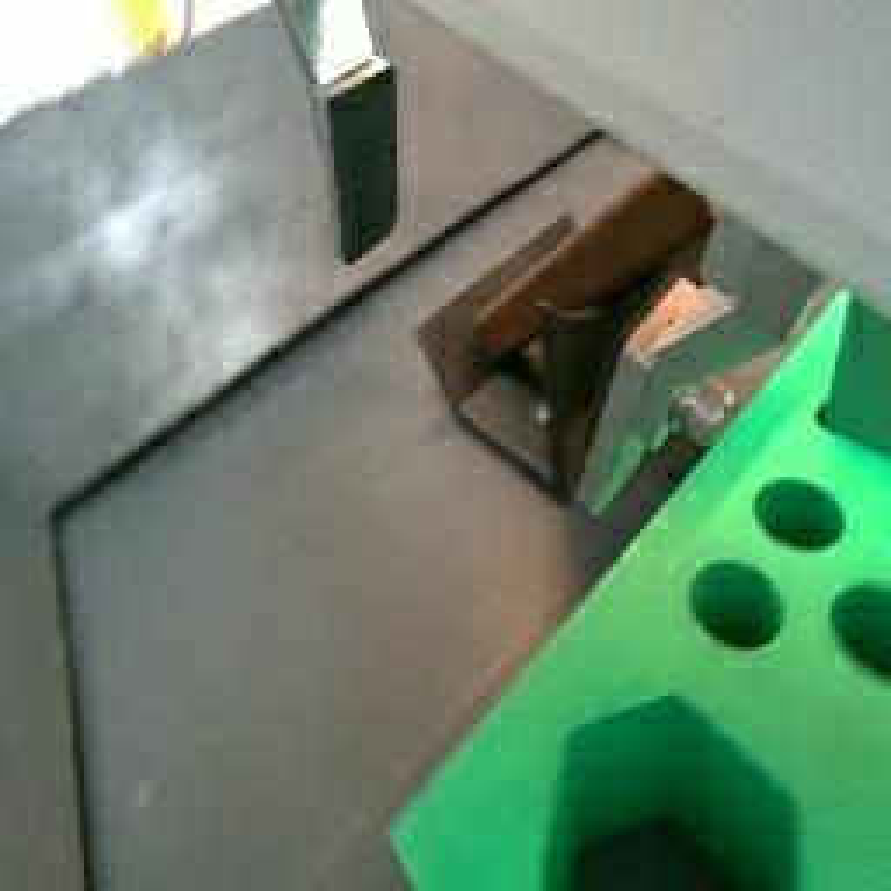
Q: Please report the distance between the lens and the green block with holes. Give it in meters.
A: 0.130 m
